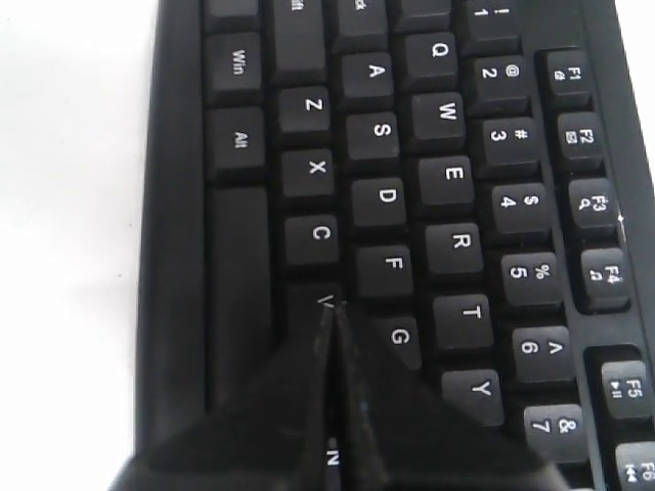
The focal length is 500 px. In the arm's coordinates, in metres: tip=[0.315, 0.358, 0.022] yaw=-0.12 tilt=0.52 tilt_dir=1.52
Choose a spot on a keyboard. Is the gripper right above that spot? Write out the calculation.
Keyboard: pixel (428, 163)
Spot straight below the gripper: (333, 363)
Gap right in the picture ≈ 0.025 m
Gap up in the picture ≈ 0.053 m
Picture right, in the arm's axes = (cos(yaw), sin(yaw)) = (cos(-0.12), sin(-0.12)) = (0.993, -0.120)
Picture up, in the arm's axes = (-sin(yaw), cos(yaw)) = (0.120, 0.993)
Move = gap right · picture right + gap up · picture up = 0.025 · (0.993, -0.120) + 0.053 · (0.120, 0.993) = (0.031, 0.050) m
Goal = tip + move = (0.315, 0.358) + (0.031, 0.050) = (0.346, 0.408) m
Length of the move = √(0.031² + 0.050²) = 0.059 m
Lined up (within 0.02 m)? 0.059 ≥ 0.02, so no
